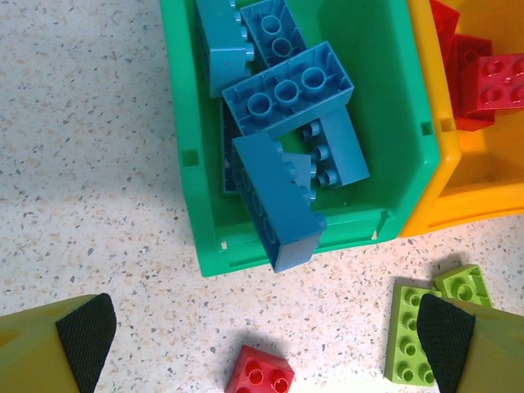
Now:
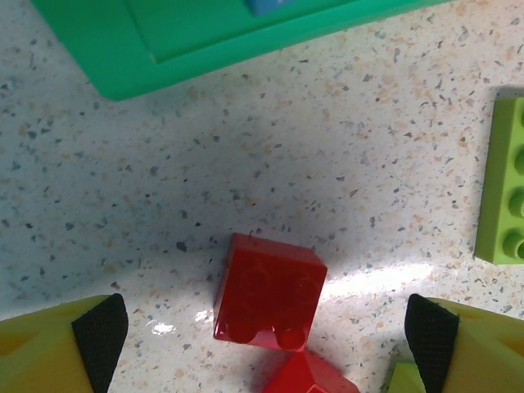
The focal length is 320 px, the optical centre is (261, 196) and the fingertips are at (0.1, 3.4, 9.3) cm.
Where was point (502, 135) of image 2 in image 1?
[396, 304]
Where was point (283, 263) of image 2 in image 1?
[271, 367]
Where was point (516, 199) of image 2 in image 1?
[403, 343]
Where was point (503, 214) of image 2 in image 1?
[396, 351]
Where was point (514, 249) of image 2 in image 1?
[402, 374]
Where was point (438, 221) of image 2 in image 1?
[362, 351]
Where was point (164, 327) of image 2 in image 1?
out of view
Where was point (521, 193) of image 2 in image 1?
[406, 340]
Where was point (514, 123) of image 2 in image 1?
[401, 299]
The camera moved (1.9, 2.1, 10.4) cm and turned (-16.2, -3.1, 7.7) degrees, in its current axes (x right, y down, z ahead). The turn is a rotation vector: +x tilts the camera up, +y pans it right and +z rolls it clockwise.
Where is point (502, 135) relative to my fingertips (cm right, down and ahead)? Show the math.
Same point in image 1: (396, 304)
Lens distortion: small
Corrected for the turn = (396, 304) rotated by (16.2, 3.1, -7.7) degrees = (417, 192)
Parallax in x = 417 - 502 = -85 px
Pixels from centre = 417 - 261 = 156 px
Depth = (focal length * move right - pixels from centre * move ahead) / parallax = (320 * 1.9 - 156 * 10.4) / (-85) = (608 - 1622.4) / (-85) = -1014.4 / (-85) = 11.9 cm
Right of the camera = (x - centre x) * depth / focal length = (502 - 261) * 11.9 / 320 = 9.0 cm
Down from the camera = (y - centre y) * depth / focal length = (135 - 196) * 11.9 / 320 = -2.3 cm
From the fingertips = (right, down, depth) - fingertips = (9.0, -2.3, 11.9) - (0.1, 3.4, 9.3) = (8.9, -5.7, 2.6) cm
Would closing now pinch that exact spot? no
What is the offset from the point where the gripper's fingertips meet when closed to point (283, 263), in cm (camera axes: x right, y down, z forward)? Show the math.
Same point in image 1: (271, 367)
Lens distortion: small
Corrected for the turn = (271, 367) rotated by (16.2, 3.1, -7.7) degrees = (302, 261)
Parallax in x = 302 - 283 = 19 px
Pixels from centre = 302 - 261 = 41 px
Depth = (focal length * move right - pixels from centre * move ahead) / parallax = (320 * 1.9 - 41 * 10.4) / 19 = (608 - 426.4) / 19 = 181.6 / 19 = 9.6 cm
Right of the camera = (x - centre x) * depth / focal length = (283 - 261) * 9.6 / 320 = 0.7 cm
Down from the camera = (y - centre y) * depth / focal length = (263 - 196) * 9.6 / 320 = 2.0 cm
From the fingertips = (right, down, depth) - fingertips = (0.7, 2.0, 9.6) - (0.1, 3.4, 9.3) = (0.6, -1.4, 0.3) cm
Would closing now pinch that exact spot? maybe
